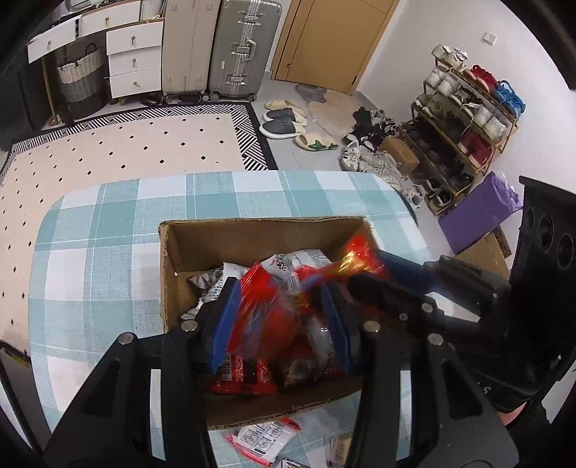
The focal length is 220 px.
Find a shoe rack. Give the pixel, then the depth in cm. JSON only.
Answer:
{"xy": [461, 126], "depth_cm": 119.7}

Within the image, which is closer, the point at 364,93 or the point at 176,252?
the point at 176,252

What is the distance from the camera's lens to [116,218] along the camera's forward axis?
0.29 metres

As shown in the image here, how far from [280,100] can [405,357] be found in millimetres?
2037

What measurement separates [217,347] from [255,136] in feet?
4.78

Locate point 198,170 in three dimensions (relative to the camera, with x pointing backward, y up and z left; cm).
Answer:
(-108.1, 29.4, 44.0)

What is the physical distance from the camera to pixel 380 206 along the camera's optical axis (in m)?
0.42

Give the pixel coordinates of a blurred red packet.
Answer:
(266, 313)

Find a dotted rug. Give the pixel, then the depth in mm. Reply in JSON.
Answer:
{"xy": [119, 144], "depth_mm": 1042}

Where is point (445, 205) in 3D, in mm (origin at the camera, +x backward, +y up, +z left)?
(-1446, 169, -1318)

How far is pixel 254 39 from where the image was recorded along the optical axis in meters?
1.14

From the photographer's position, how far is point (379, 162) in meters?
1.49

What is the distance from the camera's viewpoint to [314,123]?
1.69m

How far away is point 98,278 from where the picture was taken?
0.23 metres

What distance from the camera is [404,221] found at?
413 mm

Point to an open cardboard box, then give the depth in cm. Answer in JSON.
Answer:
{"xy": [187, 241], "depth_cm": 21.4}

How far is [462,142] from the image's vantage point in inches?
45.76

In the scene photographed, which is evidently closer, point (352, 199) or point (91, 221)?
point (91, 221)

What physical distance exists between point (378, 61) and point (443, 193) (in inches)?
74.43

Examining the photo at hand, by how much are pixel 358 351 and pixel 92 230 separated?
0.39m

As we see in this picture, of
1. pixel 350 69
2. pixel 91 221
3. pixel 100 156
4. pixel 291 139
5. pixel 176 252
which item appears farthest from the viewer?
pixel 350 69
